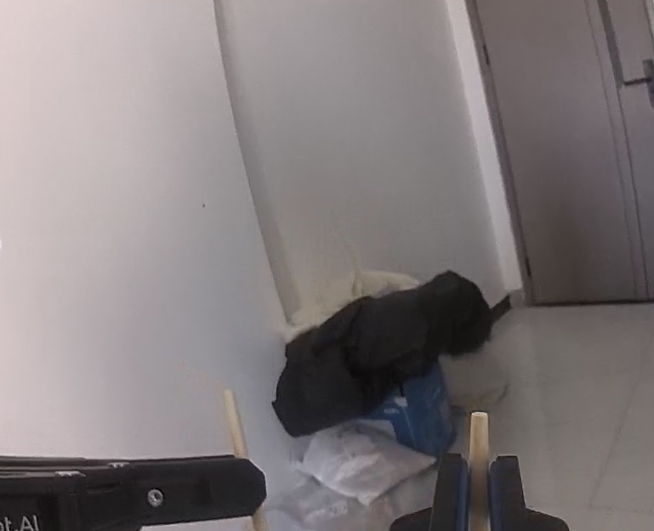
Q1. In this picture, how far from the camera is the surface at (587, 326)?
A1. Approx. 2008 millimeters

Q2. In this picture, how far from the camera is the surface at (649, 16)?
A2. Approx. 1745 millimeters

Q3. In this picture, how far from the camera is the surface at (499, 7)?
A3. Approx. 2190 millimeters

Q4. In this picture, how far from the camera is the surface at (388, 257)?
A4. Approx. 1819 millimeters

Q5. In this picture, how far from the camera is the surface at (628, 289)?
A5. Approx. 2150 millimeters

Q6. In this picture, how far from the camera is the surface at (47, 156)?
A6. Approx. 968 millimeters

